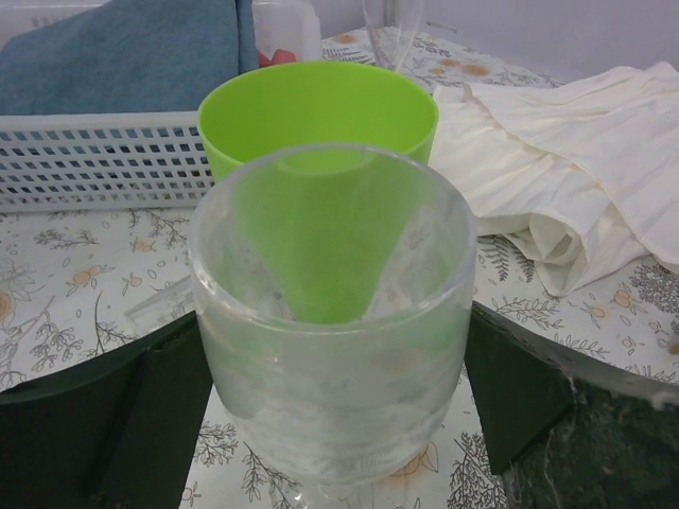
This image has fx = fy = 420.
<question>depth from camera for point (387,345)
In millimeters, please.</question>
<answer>81 millimeters, roughly.</answer>
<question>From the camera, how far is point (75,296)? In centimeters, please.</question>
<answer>Around 29.3 centimeters.</answer>
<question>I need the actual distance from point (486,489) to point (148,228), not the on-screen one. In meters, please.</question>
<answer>~0.306 meters</answer>
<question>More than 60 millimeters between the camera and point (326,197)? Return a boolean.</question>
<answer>True</answer>
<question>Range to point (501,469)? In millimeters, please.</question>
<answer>About 110 millimeters from the camera.</answer>
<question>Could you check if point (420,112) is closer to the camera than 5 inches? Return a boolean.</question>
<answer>False</answer>
